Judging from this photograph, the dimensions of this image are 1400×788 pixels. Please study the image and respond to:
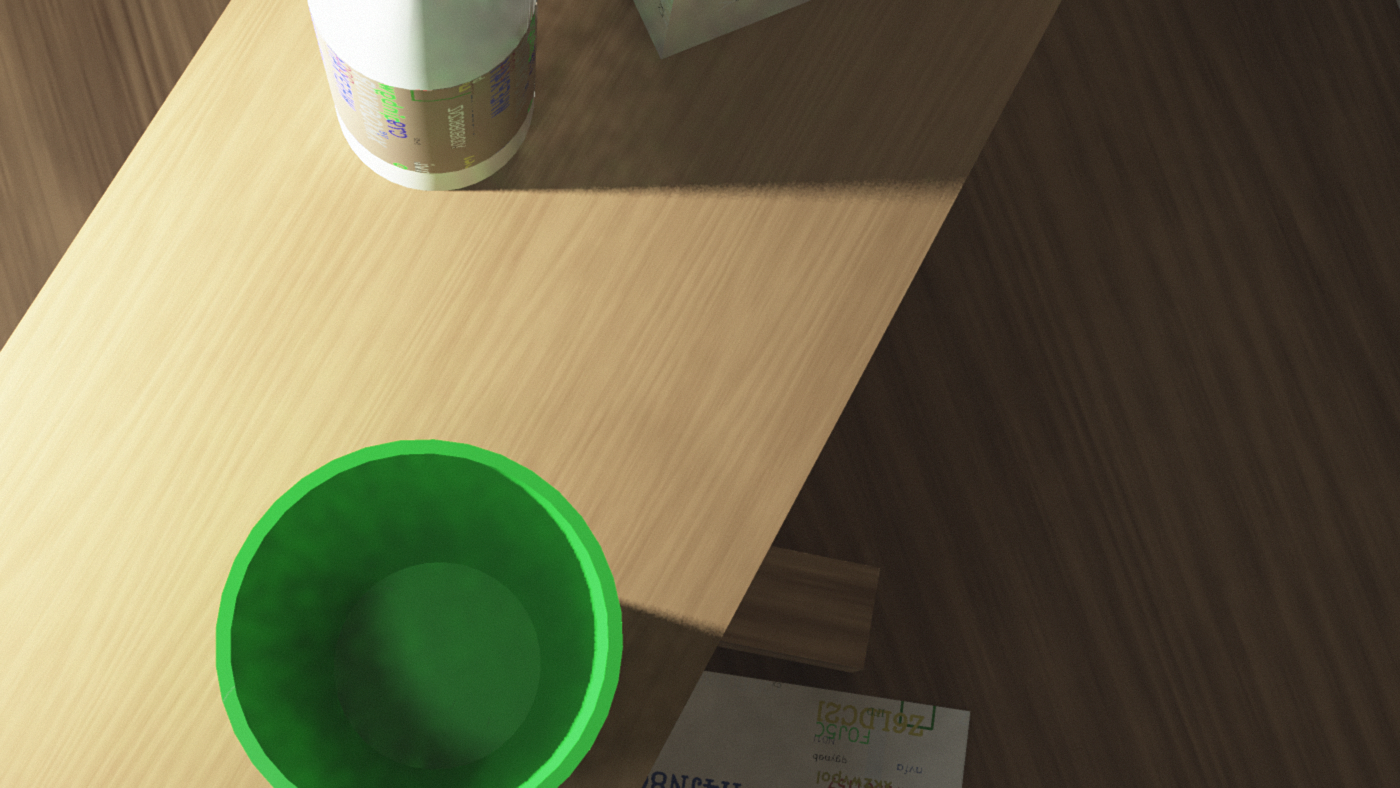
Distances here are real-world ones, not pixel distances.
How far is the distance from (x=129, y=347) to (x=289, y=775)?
151 millimetres

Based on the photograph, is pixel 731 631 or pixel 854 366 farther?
pixel 731 631

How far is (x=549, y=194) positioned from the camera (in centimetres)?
49.9

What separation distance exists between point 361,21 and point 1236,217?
70.3 centimetres

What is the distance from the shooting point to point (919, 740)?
915 millimetres

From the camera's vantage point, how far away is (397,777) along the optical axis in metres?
0.438

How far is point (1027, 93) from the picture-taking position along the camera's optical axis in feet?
3.311

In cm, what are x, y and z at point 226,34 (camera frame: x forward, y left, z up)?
(49.9, 12.6, 9.5)

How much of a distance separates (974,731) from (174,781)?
1.811 feet

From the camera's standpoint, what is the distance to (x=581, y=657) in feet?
1.352

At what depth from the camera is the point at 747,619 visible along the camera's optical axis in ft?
2.970

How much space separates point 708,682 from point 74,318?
1.600ft

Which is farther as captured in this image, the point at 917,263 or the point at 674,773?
the point at 674,773

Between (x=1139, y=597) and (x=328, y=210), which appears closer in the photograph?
(x=328, y=210)

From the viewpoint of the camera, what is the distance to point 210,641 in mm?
467

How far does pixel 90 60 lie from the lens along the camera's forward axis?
962 mm

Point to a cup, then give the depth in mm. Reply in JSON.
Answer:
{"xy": [419, 626], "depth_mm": 469}

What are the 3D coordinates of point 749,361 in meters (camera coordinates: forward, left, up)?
(0.495, -0.013, 0.009)
